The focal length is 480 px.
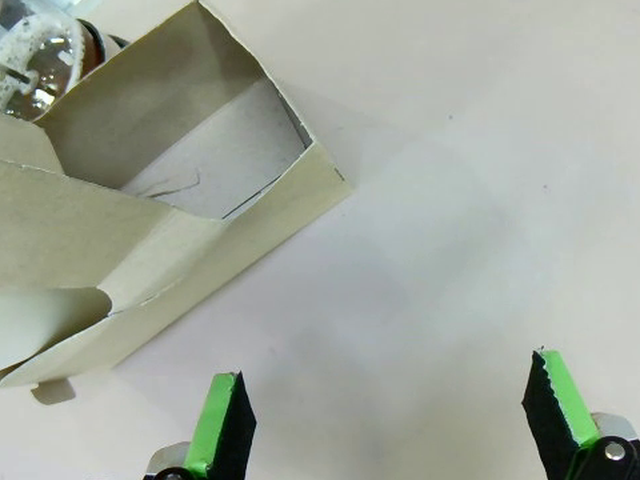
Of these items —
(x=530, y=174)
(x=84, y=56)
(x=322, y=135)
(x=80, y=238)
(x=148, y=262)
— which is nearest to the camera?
(x=80, y=238)

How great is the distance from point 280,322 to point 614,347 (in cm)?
17.2

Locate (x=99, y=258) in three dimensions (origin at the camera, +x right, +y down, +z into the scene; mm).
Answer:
(-69, 5, 141)

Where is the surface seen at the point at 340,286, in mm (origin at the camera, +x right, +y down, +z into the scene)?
(10, 23, 240)

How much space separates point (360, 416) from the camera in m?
0.23

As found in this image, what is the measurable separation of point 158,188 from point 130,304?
0.10 metres

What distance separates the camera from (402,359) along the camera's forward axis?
0.23 meters

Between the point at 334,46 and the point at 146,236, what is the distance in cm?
15.8

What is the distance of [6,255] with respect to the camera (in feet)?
0.34

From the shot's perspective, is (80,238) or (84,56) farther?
(84,56)

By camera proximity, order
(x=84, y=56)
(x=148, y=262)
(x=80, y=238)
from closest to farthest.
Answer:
(x=80, y=238)
(x=148, y=262)
(x=84, y=56)

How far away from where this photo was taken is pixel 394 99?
0.24 m

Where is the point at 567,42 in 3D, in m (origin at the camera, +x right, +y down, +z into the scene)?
(0.132, -0.109, 0.224)

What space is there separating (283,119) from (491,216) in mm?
120

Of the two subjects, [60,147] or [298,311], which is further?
[298,311]

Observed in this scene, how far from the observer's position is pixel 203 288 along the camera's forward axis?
23.4 centimetres

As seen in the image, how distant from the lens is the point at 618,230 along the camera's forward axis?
0.692 feet

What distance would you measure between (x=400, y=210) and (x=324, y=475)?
144 mm

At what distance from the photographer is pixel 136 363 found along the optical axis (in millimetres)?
263

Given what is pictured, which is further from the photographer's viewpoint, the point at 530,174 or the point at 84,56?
the point at 530,174

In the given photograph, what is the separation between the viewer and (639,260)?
8.15 inches

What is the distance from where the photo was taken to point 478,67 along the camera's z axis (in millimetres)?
234

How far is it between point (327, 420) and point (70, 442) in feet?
0.58
